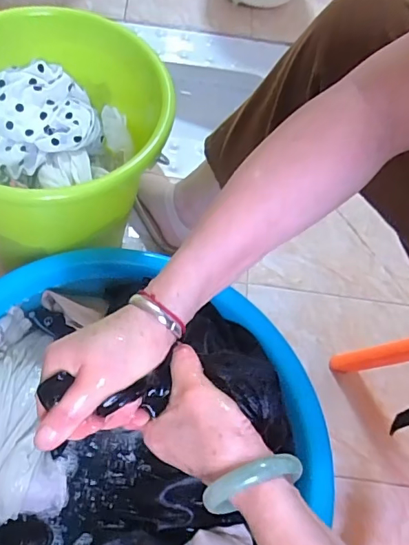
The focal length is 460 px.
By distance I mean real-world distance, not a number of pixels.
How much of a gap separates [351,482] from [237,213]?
1.861 feet

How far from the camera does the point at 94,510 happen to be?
19.53 inches

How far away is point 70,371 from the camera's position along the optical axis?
0.960 feet

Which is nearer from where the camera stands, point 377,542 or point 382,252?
point 377,542

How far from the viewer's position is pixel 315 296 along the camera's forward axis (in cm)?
86.0

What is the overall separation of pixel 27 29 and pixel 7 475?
58.0cm

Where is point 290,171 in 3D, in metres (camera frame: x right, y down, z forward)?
(0.053, -0.067, 0.336)

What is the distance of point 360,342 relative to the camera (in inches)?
32.55

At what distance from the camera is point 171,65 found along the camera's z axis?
1.081 meters

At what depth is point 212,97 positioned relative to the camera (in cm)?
114.3

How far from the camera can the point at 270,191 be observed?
0.331 metres

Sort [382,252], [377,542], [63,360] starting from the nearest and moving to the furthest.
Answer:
1. [63,360]
2. [377,542]
3. [382,252]

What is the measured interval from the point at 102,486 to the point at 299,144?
0.416 meters

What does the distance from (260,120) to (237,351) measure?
0.937ft

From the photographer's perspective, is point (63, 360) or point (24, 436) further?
point (24, 436)

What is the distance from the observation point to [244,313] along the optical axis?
2.044ft

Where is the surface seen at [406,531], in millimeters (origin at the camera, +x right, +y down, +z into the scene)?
(279, 376, 717)

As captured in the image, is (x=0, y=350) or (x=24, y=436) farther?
(x=0, y=350)

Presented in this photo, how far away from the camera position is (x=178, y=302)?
318mm

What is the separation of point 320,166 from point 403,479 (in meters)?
0.600

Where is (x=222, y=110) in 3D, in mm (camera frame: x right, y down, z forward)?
(29, -384, 1163)

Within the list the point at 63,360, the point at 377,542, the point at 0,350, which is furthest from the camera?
the point at 377,542

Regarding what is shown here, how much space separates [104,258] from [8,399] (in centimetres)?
22.2
